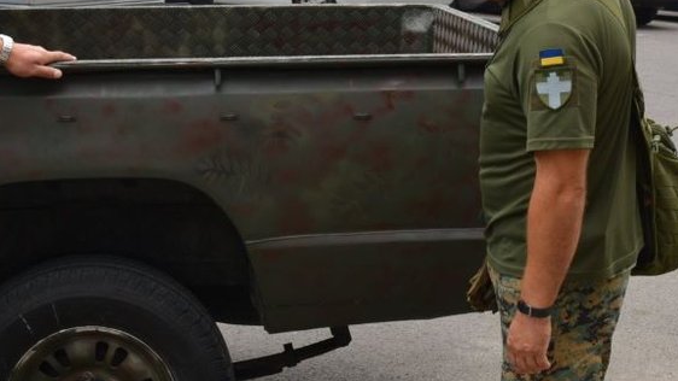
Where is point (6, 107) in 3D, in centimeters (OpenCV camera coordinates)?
(-90, -22, 421)

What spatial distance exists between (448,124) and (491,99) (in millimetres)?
753

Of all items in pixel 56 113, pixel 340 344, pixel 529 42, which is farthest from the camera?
pixel 340 344

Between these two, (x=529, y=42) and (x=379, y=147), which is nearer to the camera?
(x=529, y=42)

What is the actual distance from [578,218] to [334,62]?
1.06 meters

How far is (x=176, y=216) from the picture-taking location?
4.62 metres

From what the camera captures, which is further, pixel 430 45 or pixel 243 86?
pixel 430 45

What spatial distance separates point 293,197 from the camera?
14.3ft

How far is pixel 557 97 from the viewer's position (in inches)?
135

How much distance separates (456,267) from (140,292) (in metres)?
0.91

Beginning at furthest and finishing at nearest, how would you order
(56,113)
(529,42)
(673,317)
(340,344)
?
(673,317), (340,344), (56,113), (529,42)

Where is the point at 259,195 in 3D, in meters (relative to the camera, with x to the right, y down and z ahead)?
(-0.22, 0.01, 4.36)

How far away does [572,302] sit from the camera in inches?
147

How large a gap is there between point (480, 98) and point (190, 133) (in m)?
0.82

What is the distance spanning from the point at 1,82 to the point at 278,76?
0.75m

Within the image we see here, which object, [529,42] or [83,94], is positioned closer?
[529,42]

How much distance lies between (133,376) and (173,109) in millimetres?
781

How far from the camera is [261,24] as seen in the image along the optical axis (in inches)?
228

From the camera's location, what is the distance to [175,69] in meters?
4.28

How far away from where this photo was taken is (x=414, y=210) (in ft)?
14.6

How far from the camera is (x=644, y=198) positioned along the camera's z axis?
3.92 metres

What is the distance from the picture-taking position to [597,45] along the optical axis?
11.5 feet

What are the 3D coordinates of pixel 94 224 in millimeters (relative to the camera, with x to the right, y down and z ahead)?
(-718, 101, 4587)
